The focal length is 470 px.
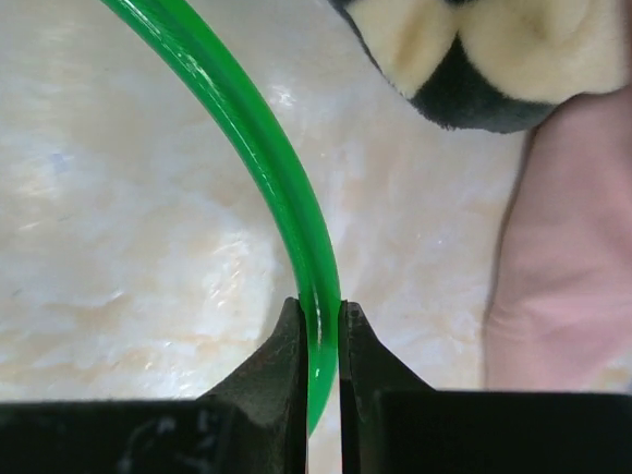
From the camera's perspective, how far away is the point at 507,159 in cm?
18.7

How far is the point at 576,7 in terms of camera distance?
0.13 m

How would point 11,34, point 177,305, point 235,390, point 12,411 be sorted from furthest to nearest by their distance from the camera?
point 177,305, point 11,34, point 235,390, point 12,411

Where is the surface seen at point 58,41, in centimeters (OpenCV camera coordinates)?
(-7.3, -5.6, 13.9)

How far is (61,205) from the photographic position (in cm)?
15.8

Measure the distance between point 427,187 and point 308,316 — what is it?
85mm

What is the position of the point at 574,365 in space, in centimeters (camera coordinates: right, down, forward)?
(12.4, 6.2, 21.6)

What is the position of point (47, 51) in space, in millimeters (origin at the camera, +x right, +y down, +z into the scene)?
(-77, -53, 139)

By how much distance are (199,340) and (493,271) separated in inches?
5.16

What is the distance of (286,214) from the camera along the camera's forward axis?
4.74 inches

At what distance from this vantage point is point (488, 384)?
0.24 metres

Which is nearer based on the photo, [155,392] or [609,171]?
[609,171]

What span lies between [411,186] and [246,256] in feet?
0.23

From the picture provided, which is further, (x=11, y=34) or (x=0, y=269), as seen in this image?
(x=0, y=269)

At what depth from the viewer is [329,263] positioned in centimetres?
12.9

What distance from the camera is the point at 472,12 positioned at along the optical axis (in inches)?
5.48

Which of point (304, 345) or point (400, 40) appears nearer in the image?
point (304, 345)

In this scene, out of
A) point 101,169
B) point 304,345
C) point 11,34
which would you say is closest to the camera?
point 304,345

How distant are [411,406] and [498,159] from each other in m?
0.17

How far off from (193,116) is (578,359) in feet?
0.66

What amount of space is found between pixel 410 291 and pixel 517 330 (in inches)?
2.07

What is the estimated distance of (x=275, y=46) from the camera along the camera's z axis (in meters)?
0.15

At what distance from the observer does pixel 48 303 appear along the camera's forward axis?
171mm
